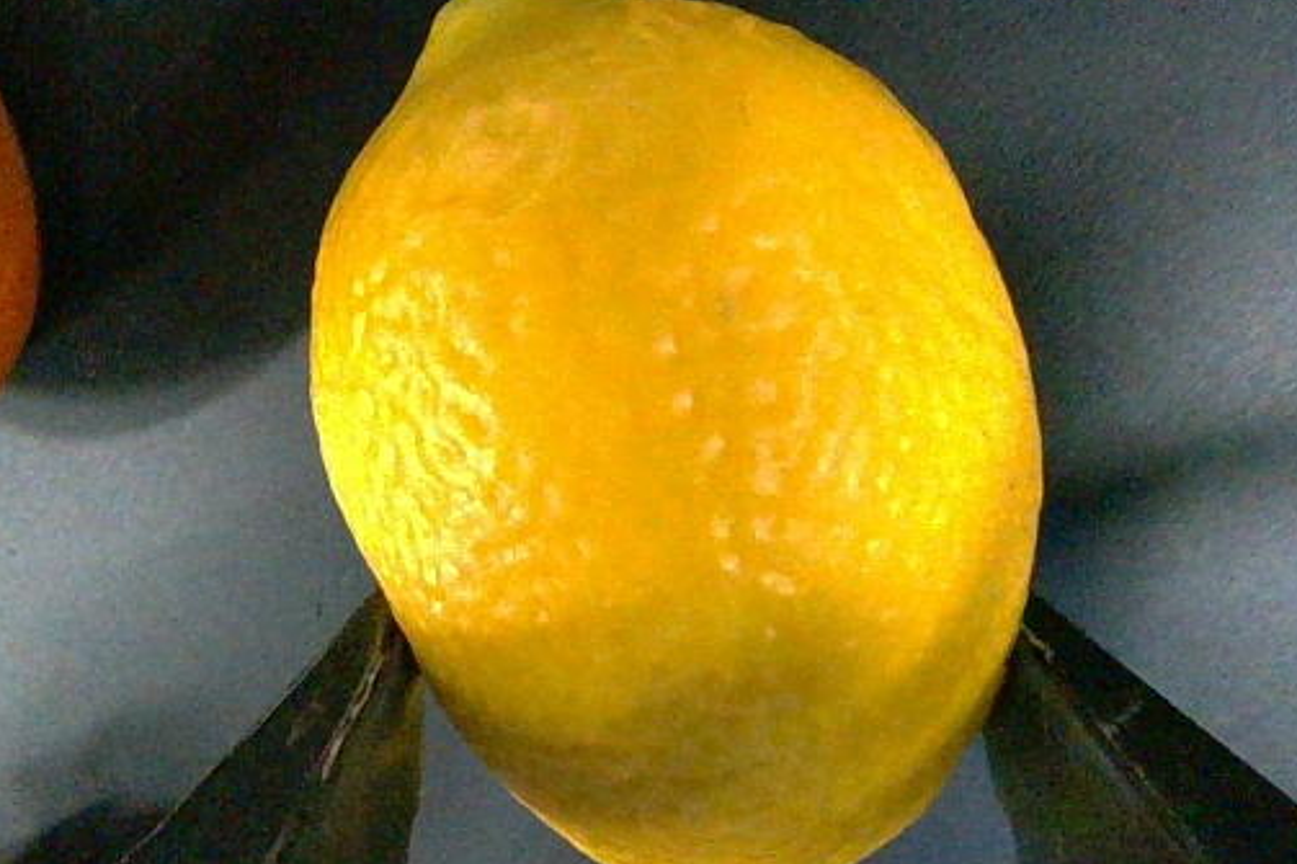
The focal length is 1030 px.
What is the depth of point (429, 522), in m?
0.07
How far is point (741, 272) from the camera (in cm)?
6.8
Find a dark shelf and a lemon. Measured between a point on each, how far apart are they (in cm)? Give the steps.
Dark shelf: pixel (1231, 94), depth ≈ 10.1 cm
Lemon: pixel (674, 424), depth ≈ 6.9 cm
Difference in the image plane ≈ 6.5 cm
Depth difference = 10.1 − 6.9 = 3.2 cm
Straight-line distance = √(difference in the image plane² + depth difference²) = √(6.5² + 3.2²) = 7.2 cm
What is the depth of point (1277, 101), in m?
0.10
